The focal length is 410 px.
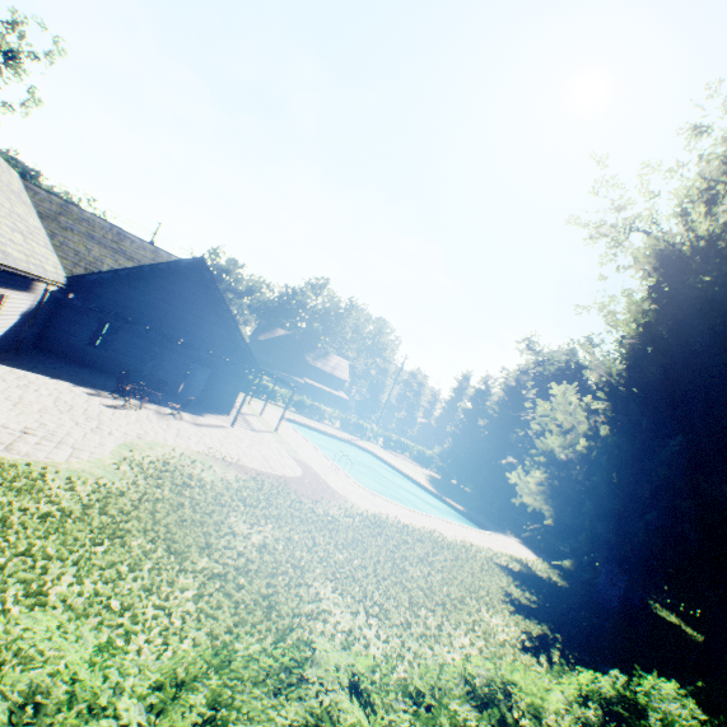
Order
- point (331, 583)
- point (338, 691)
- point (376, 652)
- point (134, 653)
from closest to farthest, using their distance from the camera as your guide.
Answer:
1. point (338, 691)
2. point (134, 653)
3. point (376, 652)
4. point (331, 583)

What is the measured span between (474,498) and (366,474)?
10.3 meters

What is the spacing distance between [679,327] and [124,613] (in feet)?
69.2

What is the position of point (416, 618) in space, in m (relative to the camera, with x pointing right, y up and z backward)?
(1.20, -5.69, -9.02)

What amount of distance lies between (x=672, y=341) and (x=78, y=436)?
22.3 meters

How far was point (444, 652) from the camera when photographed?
26.8 ft

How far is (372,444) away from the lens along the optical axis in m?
46.6

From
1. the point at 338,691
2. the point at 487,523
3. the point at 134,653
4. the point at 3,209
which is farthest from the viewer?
the point at 487,523

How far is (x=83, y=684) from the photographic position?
9.43 feet

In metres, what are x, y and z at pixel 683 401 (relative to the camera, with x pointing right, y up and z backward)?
(13.65, -1.65, -16.84)

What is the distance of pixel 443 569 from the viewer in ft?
43.2

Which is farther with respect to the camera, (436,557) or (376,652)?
(436,557)

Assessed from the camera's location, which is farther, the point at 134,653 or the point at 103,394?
the point at 103,394

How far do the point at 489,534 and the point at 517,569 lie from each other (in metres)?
5.71

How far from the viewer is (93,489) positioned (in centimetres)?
866

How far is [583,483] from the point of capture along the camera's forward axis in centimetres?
1750

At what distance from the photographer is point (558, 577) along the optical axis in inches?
759

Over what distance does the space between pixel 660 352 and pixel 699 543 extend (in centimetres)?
772

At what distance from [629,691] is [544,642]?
654cm

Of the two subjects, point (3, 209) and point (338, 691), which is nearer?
point (338, 691)

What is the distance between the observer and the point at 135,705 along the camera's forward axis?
2516 millimetres

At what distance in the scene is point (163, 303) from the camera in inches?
900

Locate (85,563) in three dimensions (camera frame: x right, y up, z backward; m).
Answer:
(-4.22, -3.06, -6.37)
